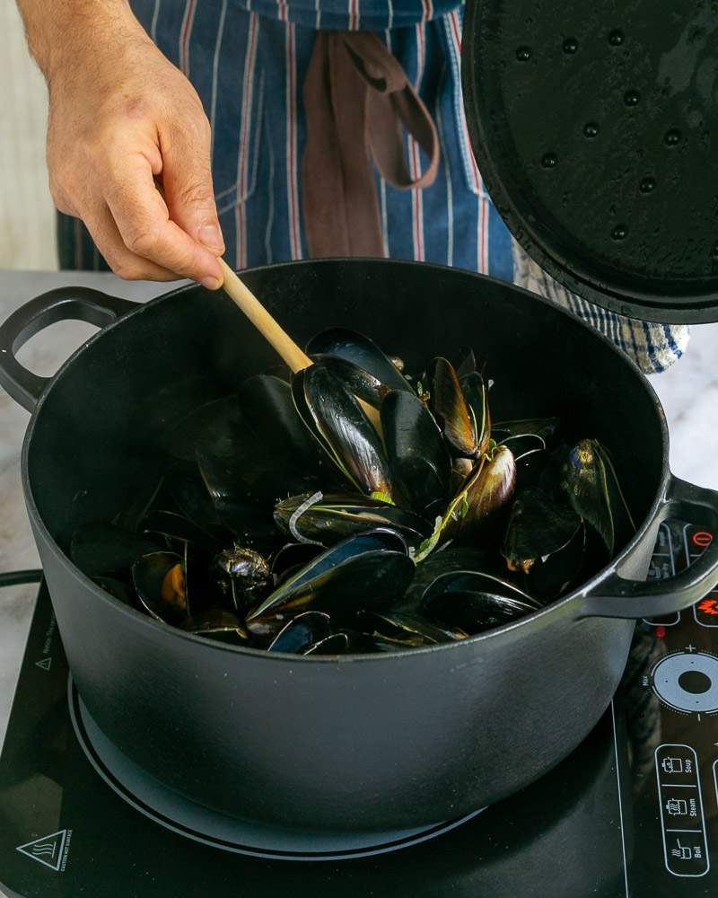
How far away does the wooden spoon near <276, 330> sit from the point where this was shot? 82.6 cm
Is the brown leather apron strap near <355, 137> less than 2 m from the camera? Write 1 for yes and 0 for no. 1
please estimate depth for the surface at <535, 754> 69.6 cm
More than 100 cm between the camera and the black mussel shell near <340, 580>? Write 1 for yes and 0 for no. 0
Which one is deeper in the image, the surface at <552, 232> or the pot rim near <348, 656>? the surface at <552, 232>
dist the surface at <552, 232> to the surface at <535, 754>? 24.2 cm
